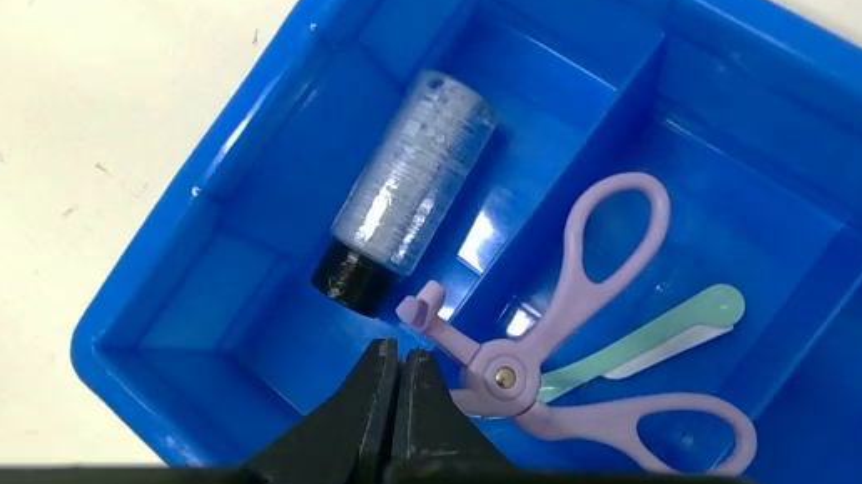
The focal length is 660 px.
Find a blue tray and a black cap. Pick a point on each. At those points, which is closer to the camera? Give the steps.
Blue tray: pixel (806, 161), depth ≈ 20.4 cm
Black cap: pixel (349, 277), depth ≈ 23.7 cm
Comparison: 20.4 < 23.7
Closer: blue tray
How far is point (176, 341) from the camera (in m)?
0.24
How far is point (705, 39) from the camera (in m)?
0.18
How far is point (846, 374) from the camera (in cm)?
22.3
